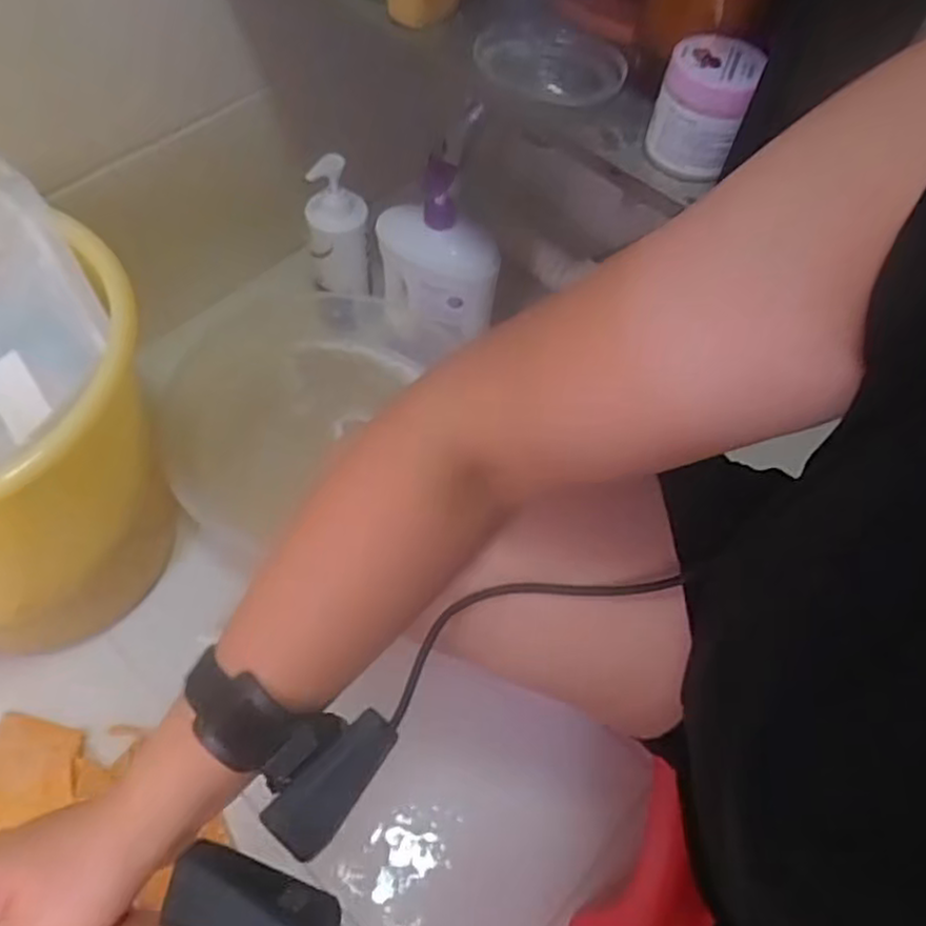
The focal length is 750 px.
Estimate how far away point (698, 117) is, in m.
0.515
